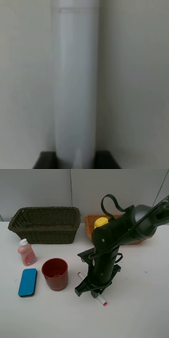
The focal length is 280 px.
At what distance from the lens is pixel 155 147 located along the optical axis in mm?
130

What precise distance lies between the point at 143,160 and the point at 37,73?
0.063 m

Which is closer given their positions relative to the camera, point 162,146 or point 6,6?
point 6,6

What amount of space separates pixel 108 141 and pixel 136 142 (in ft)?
0.042

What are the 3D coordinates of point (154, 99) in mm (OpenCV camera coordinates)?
(30, 6, 122)

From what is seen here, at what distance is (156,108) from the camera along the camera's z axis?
12.3 cm

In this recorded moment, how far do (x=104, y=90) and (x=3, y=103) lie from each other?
0.045 metres

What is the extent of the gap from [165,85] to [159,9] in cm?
3.1

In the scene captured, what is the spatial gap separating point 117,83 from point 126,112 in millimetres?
14

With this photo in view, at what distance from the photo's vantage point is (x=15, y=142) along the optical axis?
12.8 cm

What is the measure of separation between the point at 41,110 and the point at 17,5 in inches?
1.77

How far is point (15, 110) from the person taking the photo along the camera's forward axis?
12.3 cm

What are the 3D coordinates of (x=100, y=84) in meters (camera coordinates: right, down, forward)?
(0.007, 0.000, 0.119)

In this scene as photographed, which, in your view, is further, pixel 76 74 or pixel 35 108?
pixel 35 108

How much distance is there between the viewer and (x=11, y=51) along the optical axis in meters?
0.115

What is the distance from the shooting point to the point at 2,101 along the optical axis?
122 millimetres

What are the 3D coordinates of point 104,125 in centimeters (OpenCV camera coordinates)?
(0.9, 1.8, 12.6)

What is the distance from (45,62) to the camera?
0.381 feet

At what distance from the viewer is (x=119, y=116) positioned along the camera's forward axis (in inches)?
4.90

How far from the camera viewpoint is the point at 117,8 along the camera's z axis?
108 millimetres
